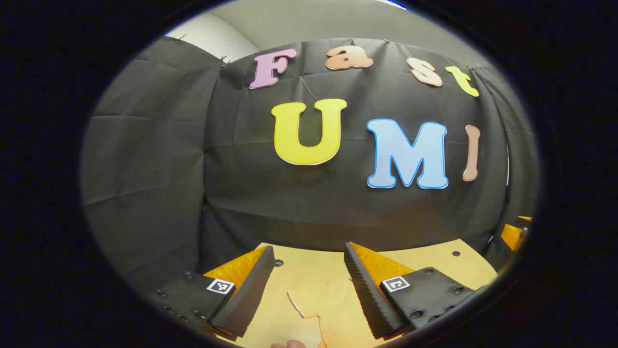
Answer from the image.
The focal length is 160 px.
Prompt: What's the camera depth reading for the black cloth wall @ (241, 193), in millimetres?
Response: 754 millimetres

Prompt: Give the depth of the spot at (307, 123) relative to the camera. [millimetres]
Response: 666 millimetres

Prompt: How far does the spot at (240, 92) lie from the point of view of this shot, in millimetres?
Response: 735 millimetres

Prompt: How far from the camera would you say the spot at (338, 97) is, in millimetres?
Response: 622 millimetres

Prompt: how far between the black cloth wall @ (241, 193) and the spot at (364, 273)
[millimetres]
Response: 786 millimetres

